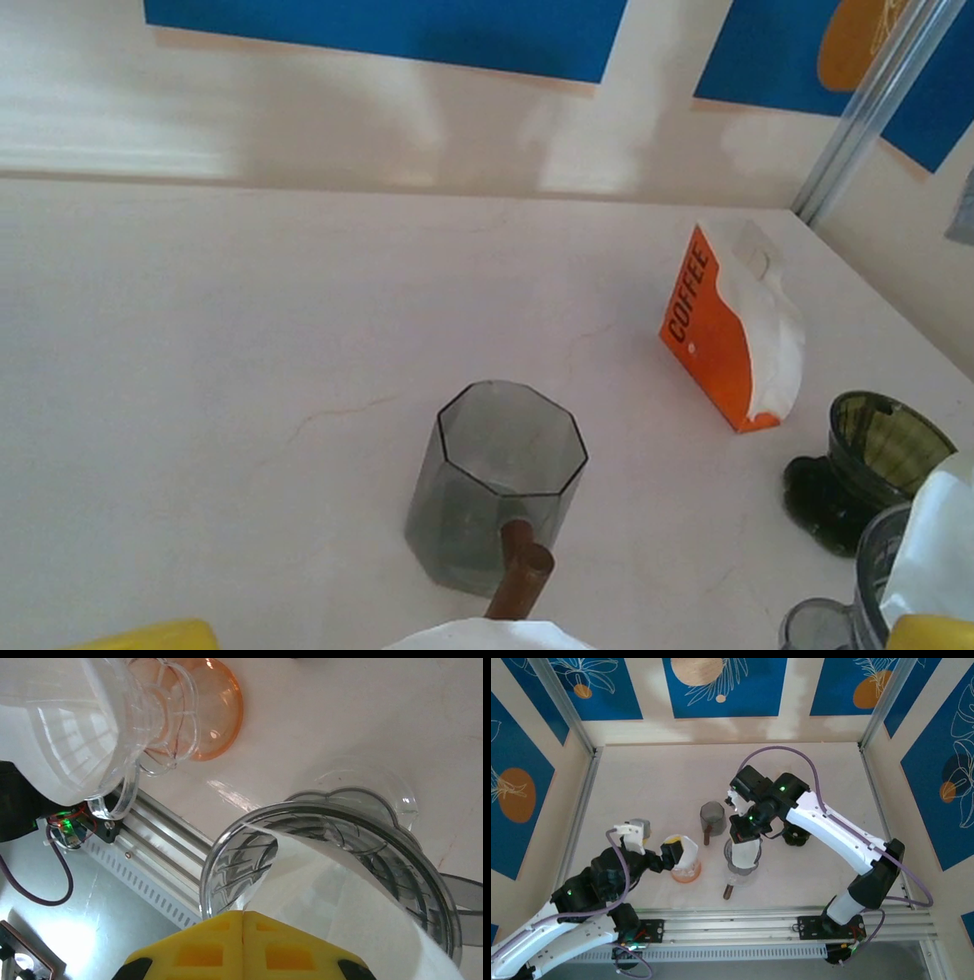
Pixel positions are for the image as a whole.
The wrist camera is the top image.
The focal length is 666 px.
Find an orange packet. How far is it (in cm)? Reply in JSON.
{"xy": [717, 339], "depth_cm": 54.9}
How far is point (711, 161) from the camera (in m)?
0.836
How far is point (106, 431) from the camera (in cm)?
40.0
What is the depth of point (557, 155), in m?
0.742
